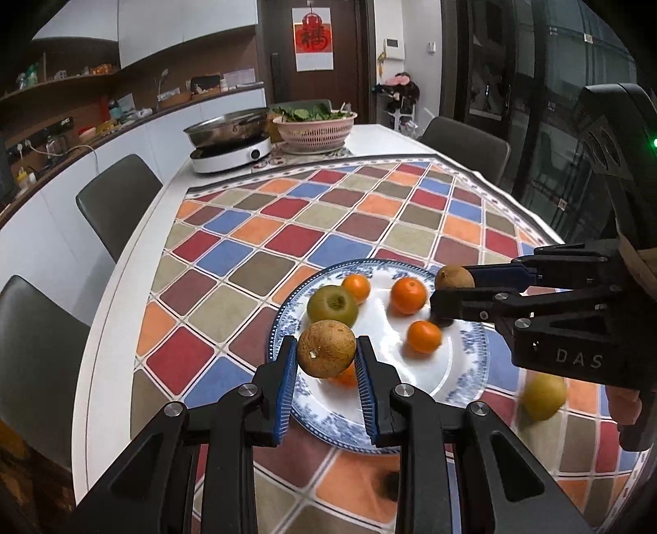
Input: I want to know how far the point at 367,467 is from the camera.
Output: Approx. 156 millimeters
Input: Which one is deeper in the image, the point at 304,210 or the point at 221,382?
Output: The point at 304,210
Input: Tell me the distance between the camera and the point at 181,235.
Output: Approx. 399 millimeters
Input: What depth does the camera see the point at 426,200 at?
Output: Approx. 439 millimeters
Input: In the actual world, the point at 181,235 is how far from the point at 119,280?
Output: Approx. 143 millimeters
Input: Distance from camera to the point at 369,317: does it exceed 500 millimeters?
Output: No
